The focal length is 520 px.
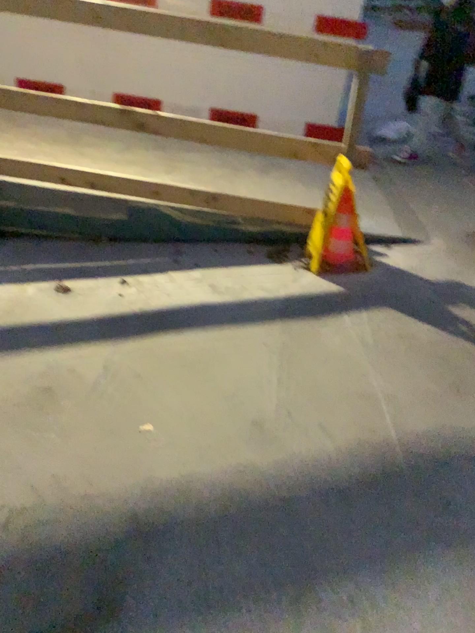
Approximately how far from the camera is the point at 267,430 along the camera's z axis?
1.95m

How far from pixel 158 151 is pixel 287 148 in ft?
4.75

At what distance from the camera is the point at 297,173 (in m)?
4.19

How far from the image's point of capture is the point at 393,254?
10.7 ft

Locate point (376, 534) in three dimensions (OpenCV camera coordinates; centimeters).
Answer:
(42, 67, 157)

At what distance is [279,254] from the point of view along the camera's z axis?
3.29m

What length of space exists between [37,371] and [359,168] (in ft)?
10.1

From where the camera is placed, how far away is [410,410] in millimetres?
2023

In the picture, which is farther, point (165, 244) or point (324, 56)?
point (165, 244)

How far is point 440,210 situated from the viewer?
13.0ft

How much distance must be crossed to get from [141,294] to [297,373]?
106 cm

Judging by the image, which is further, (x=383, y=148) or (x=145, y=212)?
(x=383, y=148)

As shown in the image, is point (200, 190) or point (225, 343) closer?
point (225, 343)

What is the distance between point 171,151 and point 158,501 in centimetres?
327

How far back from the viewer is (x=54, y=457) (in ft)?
6.13

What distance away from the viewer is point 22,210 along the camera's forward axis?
3.48m

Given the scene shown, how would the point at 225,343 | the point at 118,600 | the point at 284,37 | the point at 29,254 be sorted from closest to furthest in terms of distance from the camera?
the point at 118,600 → the point at 225,343 → the point at 284,37 → the point at 29,254

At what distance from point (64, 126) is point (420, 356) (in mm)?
3411

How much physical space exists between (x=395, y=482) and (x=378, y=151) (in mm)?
3547

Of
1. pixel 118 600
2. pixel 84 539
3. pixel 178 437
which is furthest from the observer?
pixel 178 437

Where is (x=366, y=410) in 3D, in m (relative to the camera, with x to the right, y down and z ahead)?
(0.50, 0.39, 2.03)

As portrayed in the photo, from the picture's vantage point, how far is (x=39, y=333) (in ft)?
8.40

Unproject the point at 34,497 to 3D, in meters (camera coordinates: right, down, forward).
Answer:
(-0.67, 0.62, 1.72)
